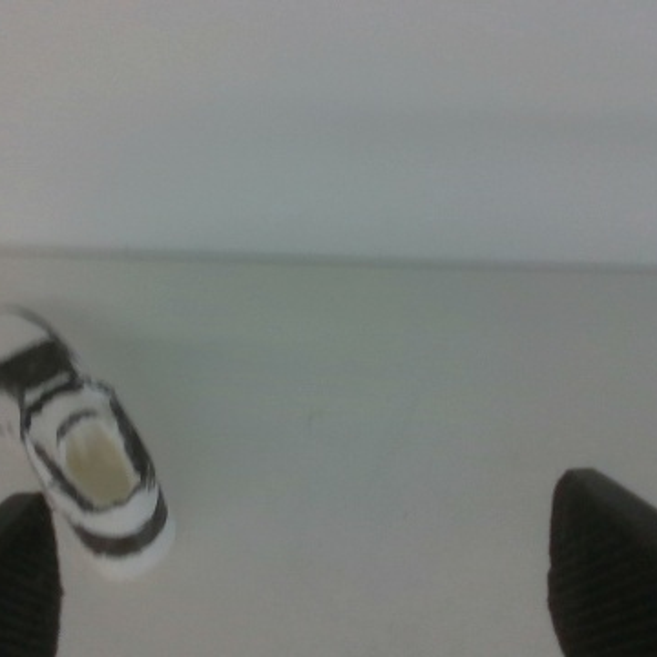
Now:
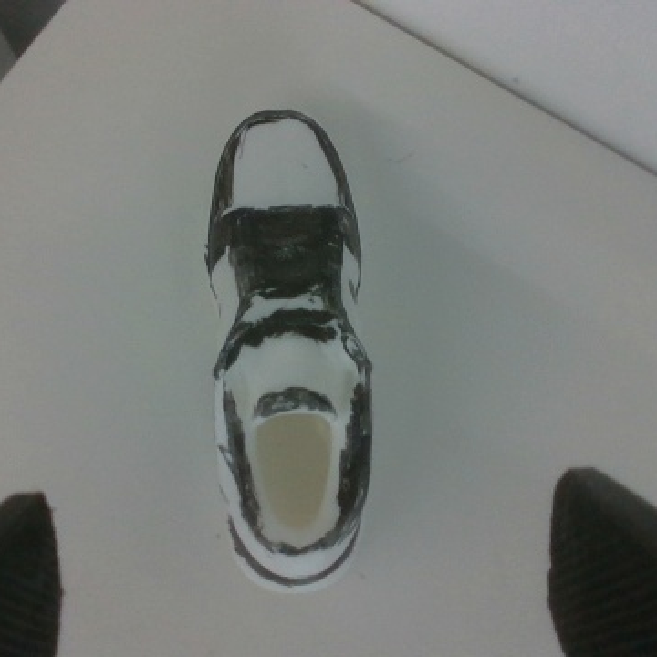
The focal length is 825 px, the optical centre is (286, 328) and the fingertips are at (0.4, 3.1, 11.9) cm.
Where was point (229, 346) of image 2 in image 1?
[24, 423]
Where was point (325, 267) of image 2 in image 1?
[60, 363]
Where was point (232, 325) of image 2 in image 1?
[21, 416]
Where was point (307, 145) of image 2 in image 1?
[17, 321]
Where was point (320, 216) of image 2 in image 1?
[44, 347]
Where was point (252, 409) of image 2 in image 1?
[55, 444]
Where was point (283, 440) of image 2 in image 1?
[83, 451]
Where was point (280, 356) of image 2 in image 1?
[56, 407]
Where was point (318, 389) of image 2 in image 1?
[86, 407]
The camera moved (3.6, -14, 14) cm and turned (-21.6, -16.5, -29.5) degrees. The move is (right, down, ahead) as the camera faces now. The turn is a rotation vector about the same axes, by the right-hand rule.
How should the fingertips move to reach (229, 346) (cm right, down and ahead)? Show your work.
Match in image 1: (24, 423)
Lens distortion: small
With the camera's turn undone = (24, 423) rotated by (21.6, 16.5, 29.5) degrees = (323, 38)
Disparity in y = 38 - 346 = -308 px
Pixels from centre = 38 - 328 = -290 px
Depth = (focal length * move down - pixels from centre * move ahead) / disparity = (825 * (-14) - (-290) * 14) / (-308) = (-11550 - (-4060)) / (-308) = -7490 / (-308) = 24.3 cm
Right of the camera = (x - centre x) * depth / focal length = (229 - 286) * 24.3 / 825 = -1.7 cm
Down from the camera = (y - centre y) * depth / focal length = (346 - 328) * 24.3 / 825 = 0.5 cm
From the fingertips = (right, down, depth) - fingertips = (-1.7, 0.5, 24.3) - (0.4, 3.1, 11.9) = (-2.1, -2.6, 12.4) cm
Would closing now pinch that exact spot? no
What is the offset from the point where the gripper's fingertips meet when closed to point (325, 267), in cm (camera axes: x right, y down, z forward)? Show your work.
Match in image 1: (60, 363)
Lens distortion: small
With the camera's turn undone = (60, 363) rotated by (21.6, 16.5, 29.5) degrees = (383, -5)
Disparity in y = -5 - 267 = -272 px
Pixels from centre = -5 - 328 = -333 px
Depth = (focal length * move down - pixels from centre * move ahead) / disparity = (825 * (-14) - (-333) * 14) / (-272) = (-11550 - (-4662)) / (-272) = -6888 / (-272) = 25.3 cm
Right of the camera = (x - centre x) * depth / focal length = (325 - 286) * 25.3 / 825 = 1.2 cm
Down from the camera = (y - centre y) * depth / focal length = (267 - 328) * 25.3 / 825 = -1.9 cm
From the fingertips = (right, down, depth) - fingertips = (1.2, -1.9, 25.3) - (0.4, 3.1, 11.9) = (0.8, -5.0, 13.4) cm
Would closing now pinch that exact spot? no
